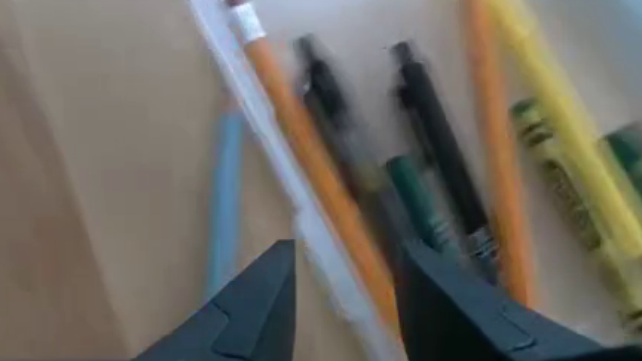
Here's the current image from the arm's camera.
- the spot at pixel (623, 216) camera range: 0.16 m
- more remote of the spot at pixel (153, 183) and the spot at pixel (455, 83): the spot at pixel (455, 83)
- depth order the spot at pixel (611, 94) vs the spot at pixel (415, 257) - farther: the spot at pixel (611, 94)
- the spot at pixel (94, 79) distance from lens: 0.15 m
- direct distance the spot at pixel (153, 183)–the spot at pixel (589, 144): 0.14 m
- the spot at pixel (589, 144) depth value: 0.17 m
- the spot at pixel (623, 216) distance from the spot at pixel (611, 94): 0.05 m
